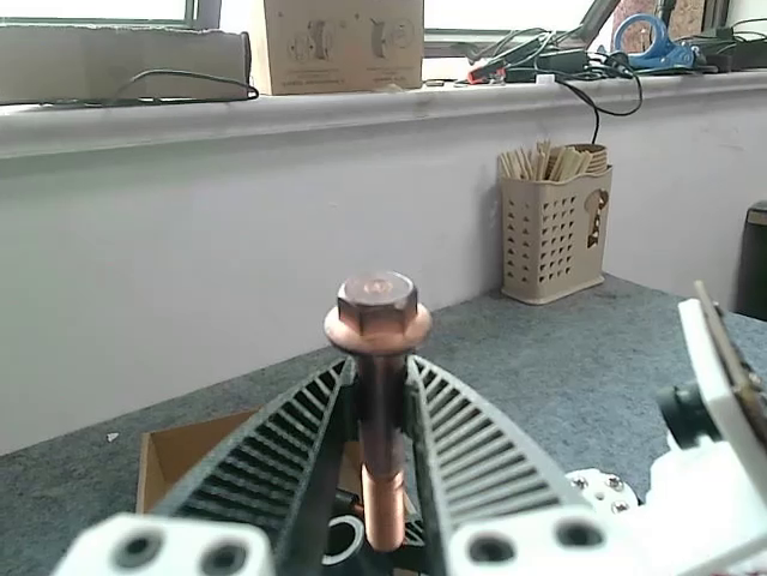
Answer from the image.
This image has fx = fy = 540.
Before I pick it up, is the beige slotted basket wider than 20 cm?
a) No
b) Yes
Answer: a
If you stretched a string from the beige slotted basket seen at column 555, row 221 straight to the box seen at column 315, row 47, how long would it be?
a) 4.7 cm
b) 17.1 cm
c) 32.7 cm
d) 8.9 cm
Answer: c
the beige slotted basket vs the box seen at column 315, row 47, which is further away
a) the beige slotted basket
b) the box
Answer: a
